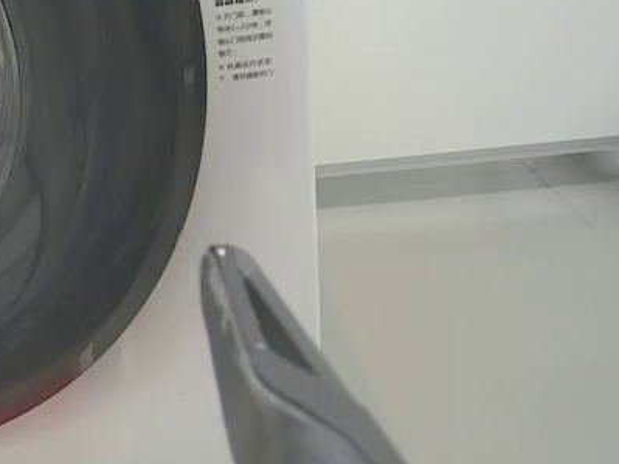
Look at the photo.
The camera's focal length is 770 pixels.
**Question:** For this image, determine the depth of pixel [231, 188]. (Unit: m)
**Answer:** 0.464

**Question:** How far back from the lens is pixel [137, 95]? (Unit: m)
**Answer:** 0.400

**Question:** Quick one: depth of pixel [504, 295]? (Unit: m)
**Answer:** 1.015

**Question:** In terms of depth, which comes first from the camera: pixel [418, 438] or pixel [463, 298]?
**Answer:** pixel [418, 438]

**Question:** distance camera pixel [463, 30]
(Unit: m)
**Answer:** 1.092

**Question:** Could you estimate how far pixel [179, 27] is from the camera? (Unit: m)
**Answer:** 0.388

